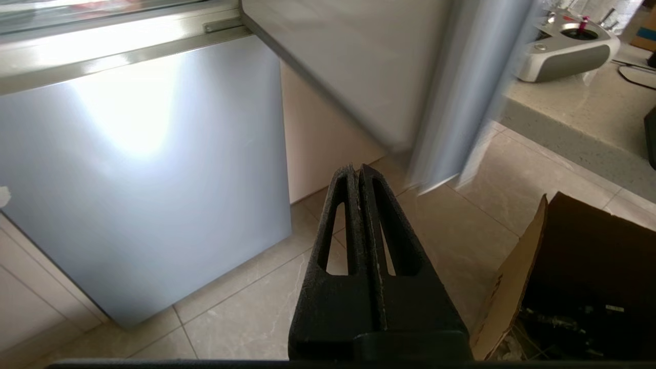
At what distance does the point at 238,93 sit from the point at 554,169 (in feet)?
5.299

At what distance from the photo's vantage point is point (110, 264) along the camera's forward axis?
32.00 inches

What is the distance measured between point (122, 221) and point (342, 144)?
0.816 meters

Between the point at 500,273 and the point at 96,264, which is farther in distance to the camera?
the point at 500,273

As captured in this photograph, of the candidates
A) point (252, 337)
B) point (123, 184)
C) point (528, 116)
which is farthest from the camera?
point (252, 337)

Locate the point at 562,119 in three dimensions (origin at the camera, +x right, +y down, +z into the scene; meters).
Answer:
(0.298, -0.085, 0.418)

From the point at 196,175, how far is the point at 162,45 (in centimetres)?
30.3

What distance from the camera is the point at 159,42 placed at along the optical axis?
0.662 m

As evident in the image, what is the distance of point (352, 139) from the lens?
1335 mm

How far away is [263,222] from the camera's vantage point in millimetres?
1107

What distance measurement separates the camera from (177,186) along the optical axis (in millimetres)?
809

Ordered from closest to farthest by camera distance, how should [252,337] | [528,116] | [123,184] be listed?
[528,116] < [123,184] < [252,337]

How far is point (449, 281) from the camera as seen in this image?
1215 millimetres

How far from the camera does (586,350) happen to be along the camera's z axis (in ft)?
3.261

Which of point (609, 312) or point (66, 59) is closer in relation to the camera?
point (66, 59)

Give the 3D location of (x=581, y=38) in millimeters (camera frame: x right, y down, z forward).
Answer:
(378, -221, 489)

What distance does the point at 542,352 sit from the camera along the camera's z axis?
3.409ft

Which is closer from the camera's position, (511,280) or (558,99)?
(558,99)

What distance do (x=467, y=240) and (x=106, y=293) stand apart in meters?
1.251

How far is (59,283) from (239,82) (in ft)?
2.285

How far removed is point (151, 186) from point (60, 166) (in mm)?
180

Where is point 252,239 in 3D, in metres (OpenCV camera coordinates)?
(-0.259, 0.180, 1.121)

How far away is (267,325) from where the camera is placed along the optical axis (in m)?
1.064
